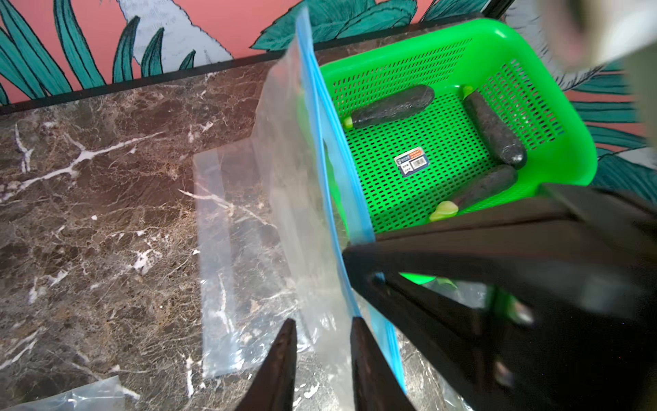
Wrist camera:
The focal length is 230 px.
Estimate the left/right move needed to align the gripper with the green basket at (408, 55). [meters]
Approximately 0.122 meters to the right.
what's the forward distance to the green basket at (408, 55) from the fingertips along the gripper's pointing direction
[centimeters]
It's 31.2 centimeters.
